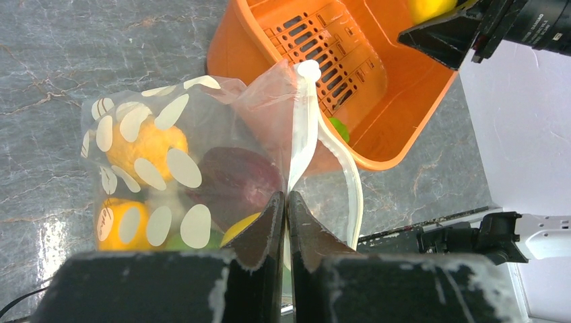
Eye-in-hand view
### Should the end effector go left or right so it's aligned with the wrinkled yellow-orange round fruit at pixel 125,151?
Left

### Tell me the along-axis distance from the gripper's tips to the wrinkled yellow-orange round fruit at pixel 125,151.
3.4in

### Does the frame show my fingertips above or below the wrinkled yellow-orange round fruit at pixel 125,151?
Below

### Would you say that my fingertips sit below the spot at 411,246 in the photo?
No

